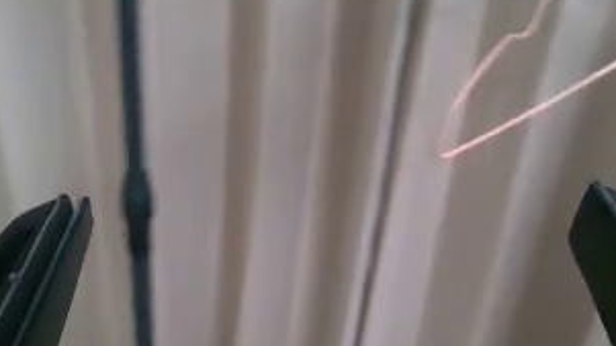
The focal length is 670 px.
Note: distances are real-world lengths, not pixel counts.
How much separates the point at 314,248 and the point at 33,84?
0.503 meters

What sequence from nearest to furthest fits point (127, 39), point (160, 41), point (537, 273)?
point (127, 39)
point (160, 41)
point (537, 273)

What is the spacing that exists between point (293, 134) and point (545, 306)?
0.570 metres

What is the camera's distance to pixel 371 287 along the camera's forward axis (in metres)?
1.126

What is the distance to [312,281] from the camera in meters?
1.159

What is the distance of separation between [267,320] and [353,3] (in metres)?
0.573

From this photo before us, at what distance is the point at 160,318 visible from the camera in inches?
46.83

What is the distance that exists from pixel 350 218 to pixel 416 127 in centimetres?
17.8

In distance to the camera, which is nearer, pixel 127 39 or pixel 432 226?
pixel 127 39

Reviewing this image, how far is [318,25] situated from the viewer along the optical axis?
3.046 feet

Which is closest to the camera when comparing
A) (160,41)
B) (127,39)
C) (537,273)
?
(127,39)

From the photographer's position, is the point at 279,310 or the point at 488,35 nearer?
the point at 488,35

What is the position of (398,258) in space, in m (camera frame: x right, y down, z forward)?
(0.147, 0.141, 1.112)

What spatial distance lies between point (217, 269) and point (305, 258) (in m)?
0.151

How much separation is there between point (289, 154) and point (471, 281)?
399 millimetres

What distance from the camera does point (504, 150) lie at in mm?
1026

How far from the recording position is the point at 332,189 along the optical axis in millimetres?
1053

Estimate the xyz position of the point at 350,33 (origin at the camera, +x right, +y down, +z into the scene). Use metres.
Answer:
(0.056, -0.188, 0.931)

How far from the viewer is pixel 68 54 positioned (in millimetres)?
951

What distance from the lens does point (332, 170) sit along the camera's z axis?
1037mm

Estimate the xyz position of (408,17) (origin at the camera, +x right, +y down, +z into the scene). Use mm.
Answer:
(129, -202, 904)

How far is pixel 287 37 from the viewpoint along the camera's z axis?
93.2 cm

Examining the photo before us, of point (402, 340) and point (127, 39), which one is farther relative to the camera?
point (402, 340)
